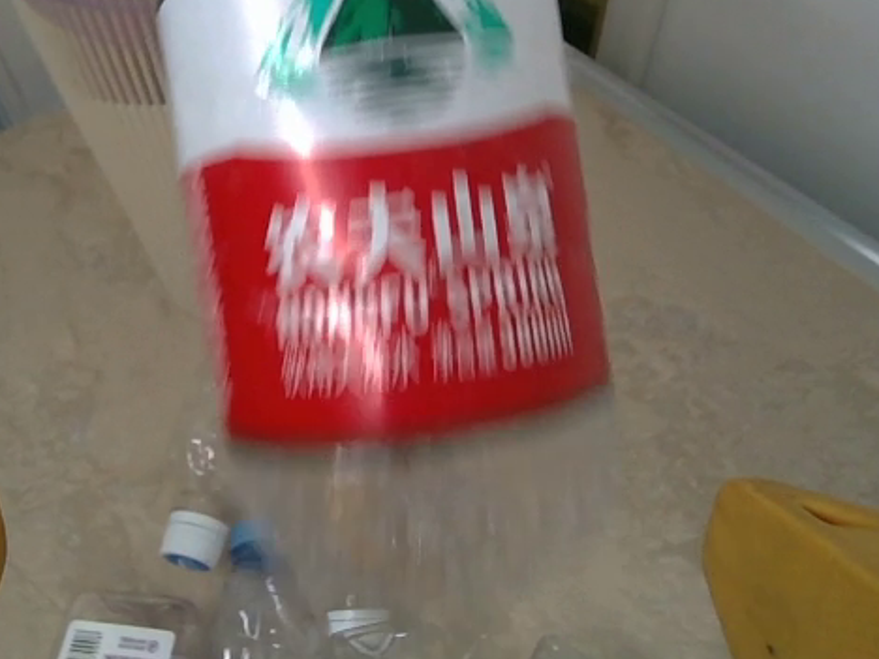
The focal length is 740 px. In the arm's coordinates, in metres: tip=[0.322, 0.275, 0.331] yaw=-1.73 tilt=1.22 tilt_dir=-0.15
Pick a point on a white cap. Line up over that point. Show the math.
White cap: pixel (194, 536)
Where the gripper would land: (352, 511)
Offset right in the picture: about -0.089 m
Offset up in the picture: about 0.106 m, ignoring height (the point only appears below the landing spot because of the viewpoint)
Picture right, in the arm's axes = (cos(yaw), sin(yaw)) = (cos(-1.73), sin(-1.73)) = (-0.159, -0.987)
Picture up, in the arm's axes = (-sin(yaw), cos(yaw)) = (0.987, -0.159)
Move = offset right * picture right + offset up * picture up = -0.089 * (-0.159, -0.987) + 0.106 * (0.987, -0.159) = (0.119, 0.071) m
New position = tip + move = (0.322, 0.275) + (0.119, 0.071) = (0.441, 0.346) m
Length of the move = sqrt(0.119^2 + 0.071^2) = 0.139 m
Lined up before the move (within 0.02 m)? 0.139 >= 0.02, so no
